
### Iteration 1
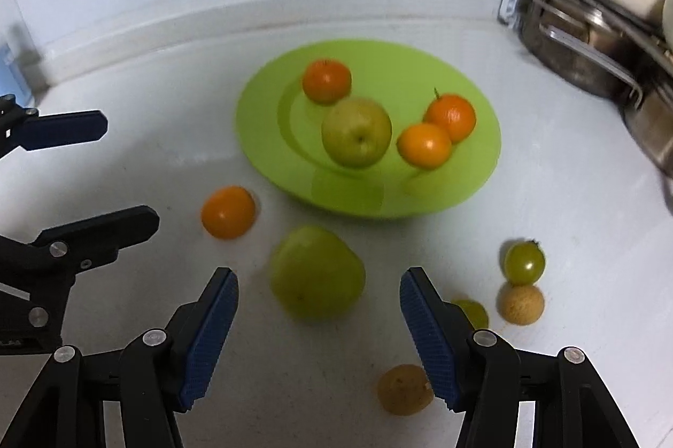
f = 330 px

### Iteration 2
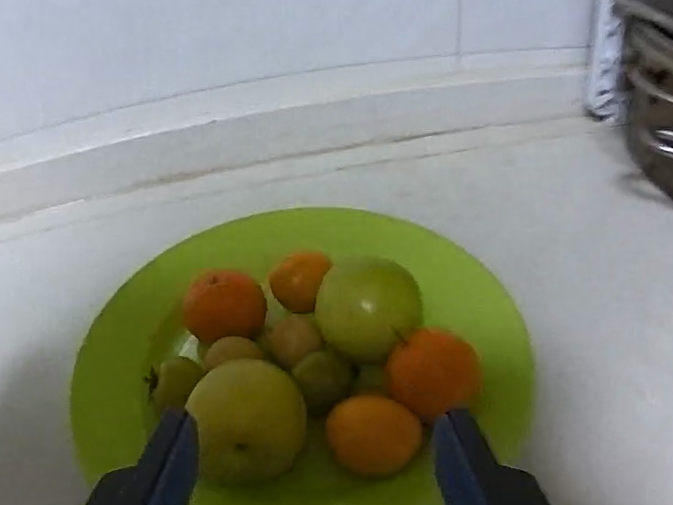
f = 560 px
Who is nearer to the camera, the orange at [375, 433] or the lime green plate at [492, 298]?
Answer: The orange
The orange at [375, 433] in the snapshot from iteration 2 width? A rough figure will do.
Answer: 0.04 m
